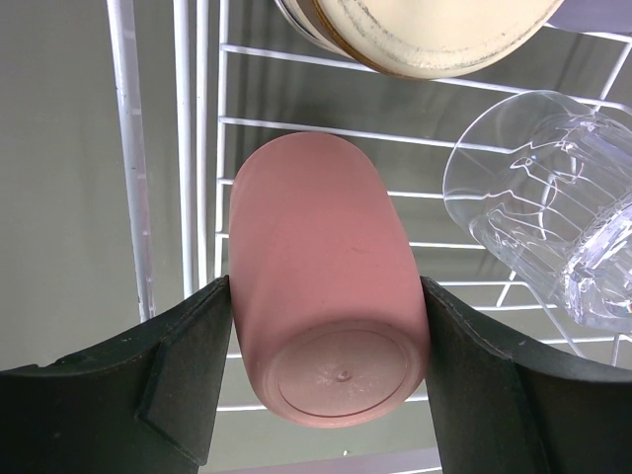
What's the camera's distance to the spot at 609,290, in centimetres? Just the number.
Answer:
13.6
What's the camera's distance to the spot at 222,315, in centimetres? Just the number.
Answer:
13.0
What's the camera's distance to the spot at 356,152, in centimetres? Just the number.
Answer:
16.2
